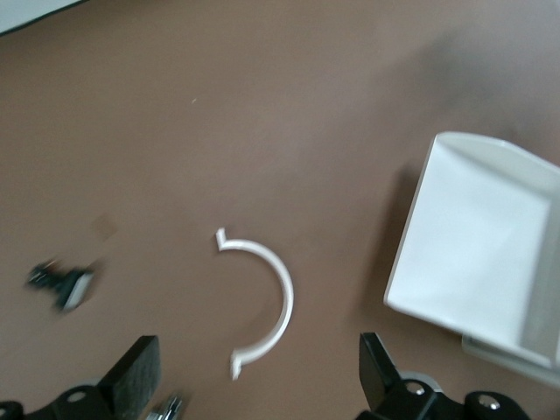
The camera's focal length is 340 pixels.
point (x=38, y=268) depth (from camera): 41.2 cm.
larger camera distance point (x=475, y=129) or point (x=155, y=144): Point (x=475, y=129).
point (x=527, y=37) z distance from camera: 66.4 cm.
